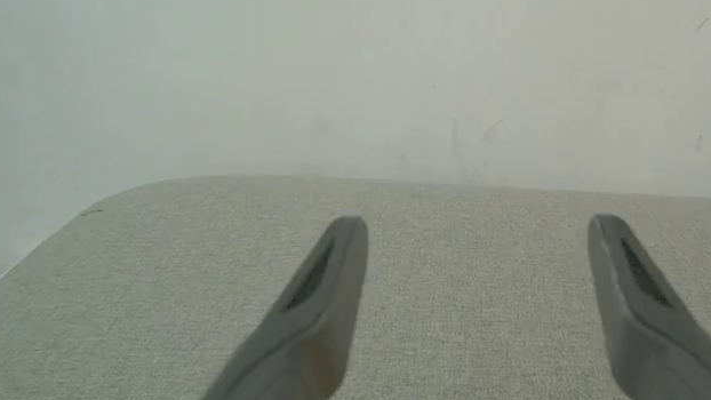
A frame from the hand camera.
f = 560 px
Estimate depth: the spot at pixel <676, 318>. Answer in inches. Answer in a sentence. Looking through the camera, the spot at pixel <676, 318> is about 2.6 in away.
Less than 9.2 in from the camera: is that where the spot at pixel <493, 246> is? No
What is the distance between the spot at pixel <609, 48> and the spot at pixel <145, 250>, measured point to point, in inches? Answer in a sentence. The distance of the spot at pixel <609, 48> from the spot at pixel <145, 250> is about 16.8 in.
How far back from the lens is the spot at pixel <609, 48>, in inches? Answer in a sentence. The distance from the camera to the spot at pixel <609, 48> is 19.7 in.
